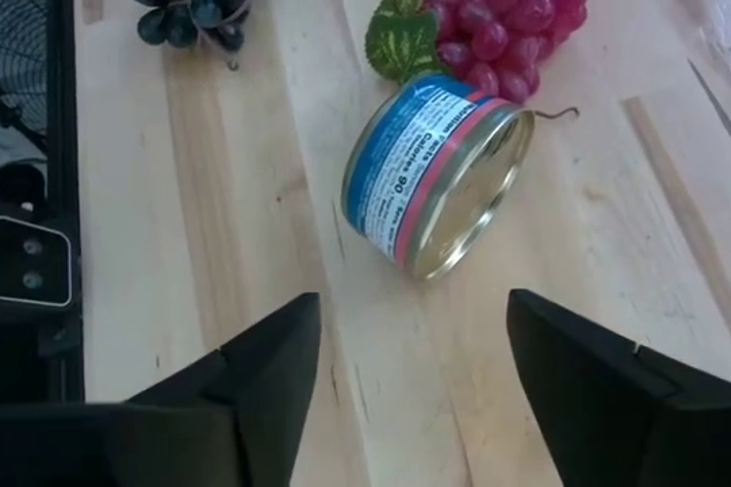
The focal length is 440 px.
- How much should the hand move in the plane normal to the approach direction to point right at the blue-and-pink labelled tin can? Report lengths in millimetres.
- Right: 8 millimetres, then up: 23 millimetres.
- how far away is the green leaf from the camera in this shot
Report lengths in millimetres.
- 224 millimetres.
- Seen from my wrist camera, is the green leaf above or below my line, and how far? Report lengths in millimetres.
- Up: 70 millimetres.
- Forward gap along the gripper's pointing direction between gripper tips and the blue-and-pink labelled tin can? Report lengths in millimetres.
- 57 millimetres.
